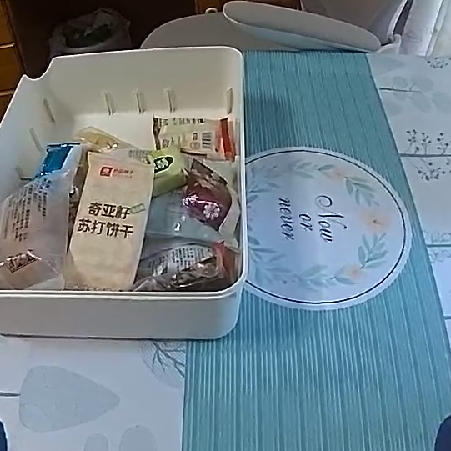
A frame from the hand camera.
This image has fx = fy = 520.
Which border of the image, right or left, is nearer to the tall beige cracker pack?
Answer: Left
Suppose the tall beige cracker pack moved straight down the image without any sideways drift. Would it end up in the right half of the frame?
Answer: No
